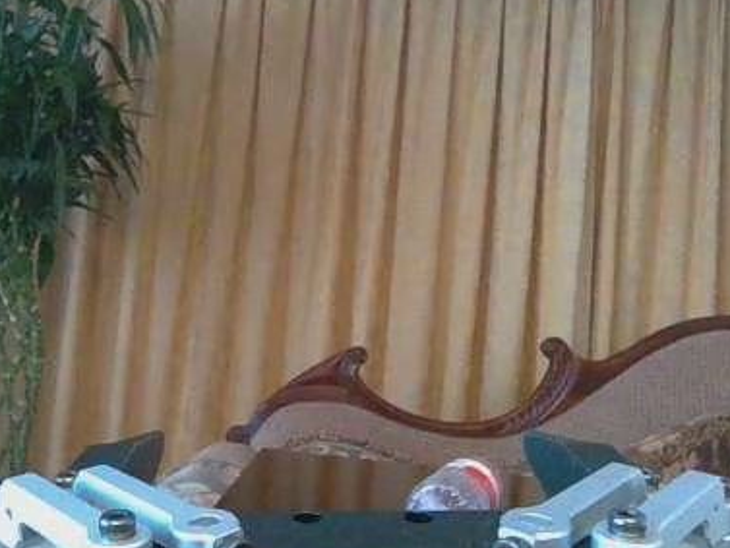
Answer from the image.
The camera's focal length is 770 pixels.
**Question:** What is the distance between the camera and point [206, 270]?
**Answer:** 9.0 ft

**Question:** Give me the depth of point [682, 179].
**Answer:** 9.1 ft

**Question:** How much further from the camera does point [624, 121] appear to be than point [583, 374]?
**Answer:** 1.9 ft

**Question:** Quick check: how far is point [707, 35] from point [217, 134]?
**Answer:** 5.9 ft

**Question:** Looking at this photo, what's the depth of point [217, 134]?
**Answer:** 9.0 ft

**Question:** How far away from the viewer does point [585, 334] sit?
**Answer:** 8.9 ft

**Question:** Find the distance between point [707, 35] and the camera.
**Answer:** 9.2 ft

